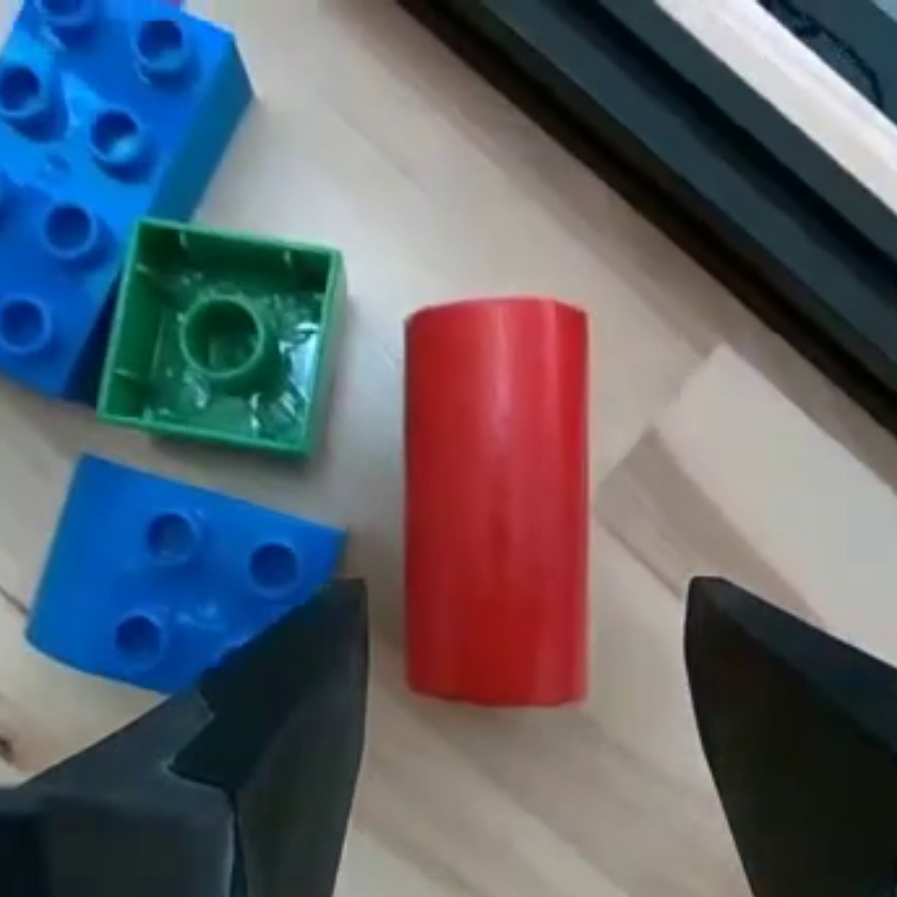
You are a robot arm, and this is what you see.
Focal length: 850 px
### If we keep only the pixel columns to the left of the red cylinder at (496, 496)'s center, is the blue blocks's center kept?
yes

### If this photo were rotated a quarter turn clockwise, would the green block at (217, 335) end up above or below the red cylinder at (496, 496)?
above

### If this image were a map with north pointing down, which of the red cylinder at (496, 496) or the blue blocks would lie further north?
the red cylinder

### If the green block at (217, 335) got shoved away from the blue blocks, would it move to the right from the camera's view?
yes

